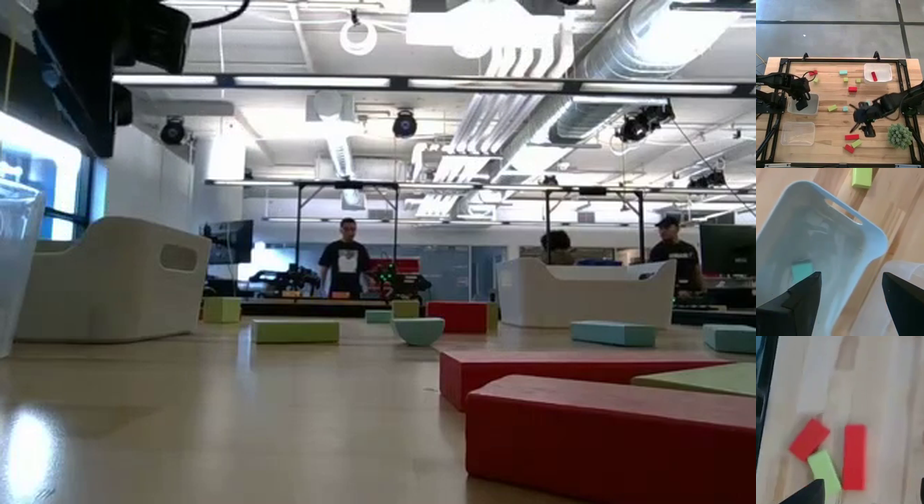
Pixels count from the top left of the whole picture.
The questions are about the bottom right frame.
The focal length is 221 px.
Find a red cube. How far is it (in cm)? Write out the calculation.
Position in the image: (809, 438)
Opposite edges: (796, 457), (822, 423)
Size in the image = √((822 - 796)² + (457 - 423)²) = 43 px
Actual size ≈ 6.3 cm
Distance from the camera = focal length · actual size / size in the image = 221 · 6.3 / 43 = 32.4 cm
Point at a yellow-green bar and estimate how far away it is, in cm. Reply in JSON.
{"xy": [824, 471], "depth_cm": 31.4}
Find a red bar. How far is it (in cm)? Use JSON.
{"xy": [855, 457], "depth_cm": 30.8}
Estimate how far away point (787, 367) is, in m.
0.35
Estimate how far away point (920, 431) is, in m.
0.31
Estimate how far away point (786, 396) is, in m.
0.35
